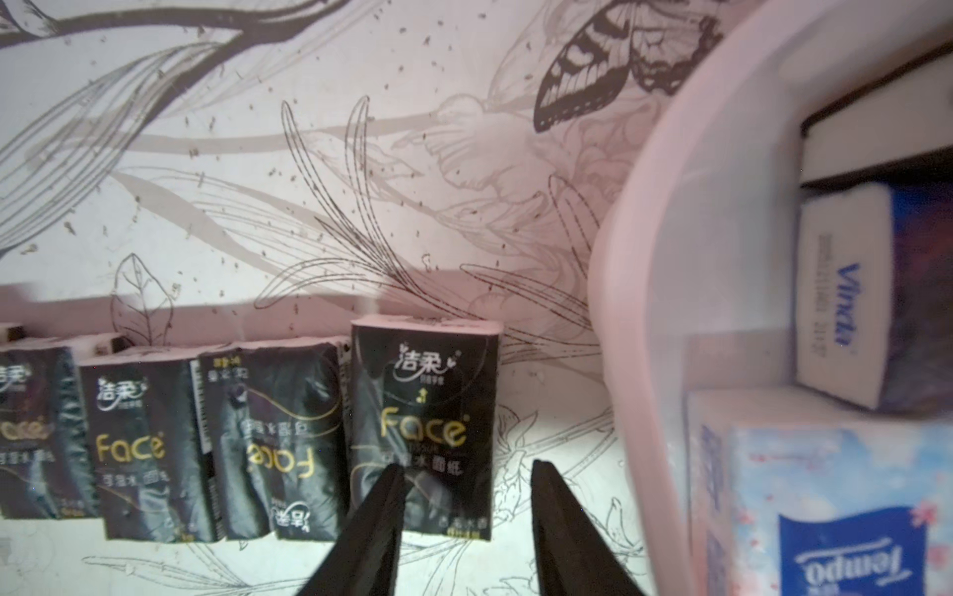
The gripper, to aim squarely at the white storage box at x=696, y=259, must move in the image up.
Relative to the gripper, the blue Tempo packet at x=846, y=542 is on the right.
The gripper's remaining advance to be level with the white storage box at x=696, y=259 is 40 mm.
